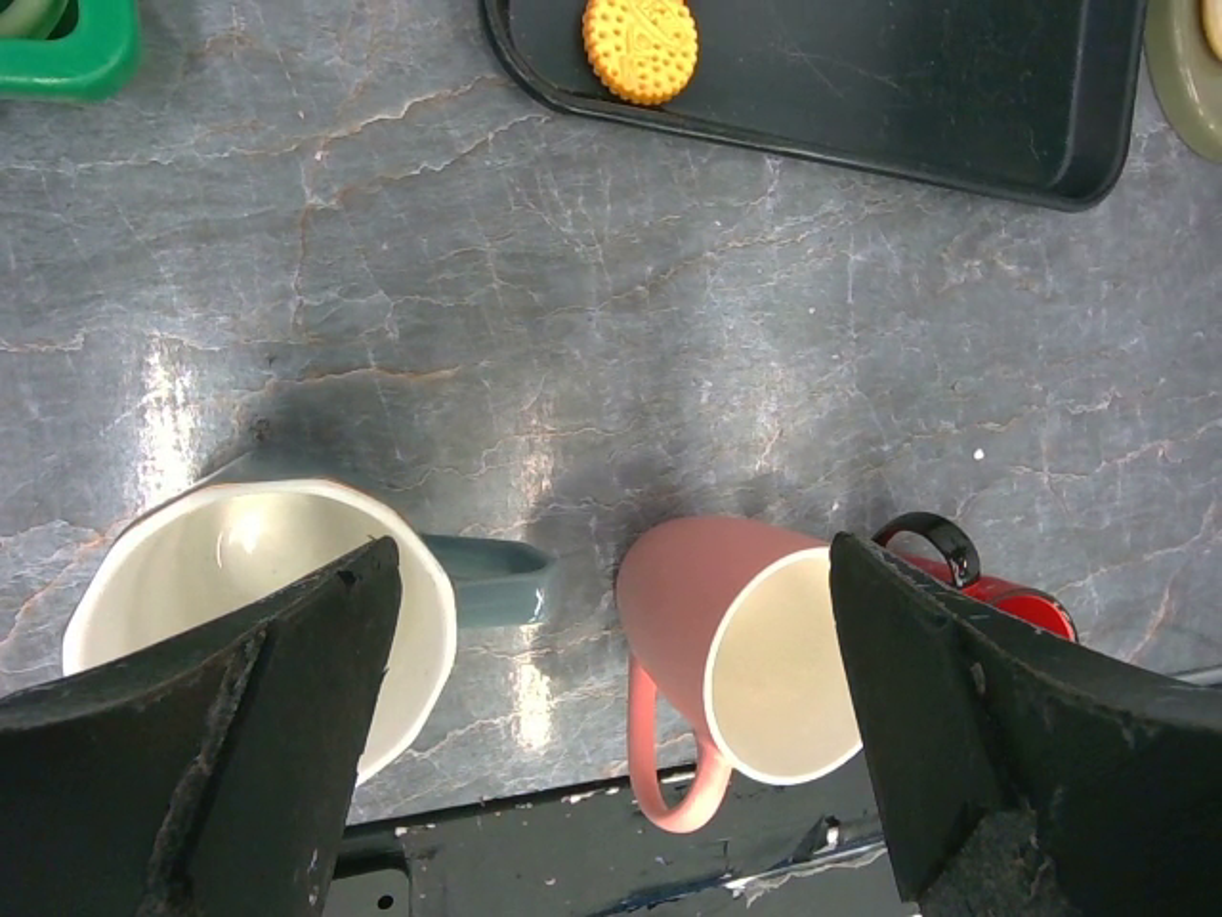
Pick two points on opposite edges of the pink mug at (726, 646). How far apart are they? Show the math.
True span ≈ 9.7 cm
Opposite edges: (705, 519), (748, 777)
Span in pixels = √((748 − 705)² + (777 − 519)²) = 262 px
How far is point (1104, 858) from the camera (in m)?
0.07
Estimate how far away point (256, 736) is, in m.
0.09
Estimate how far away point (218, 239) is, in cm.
25.5
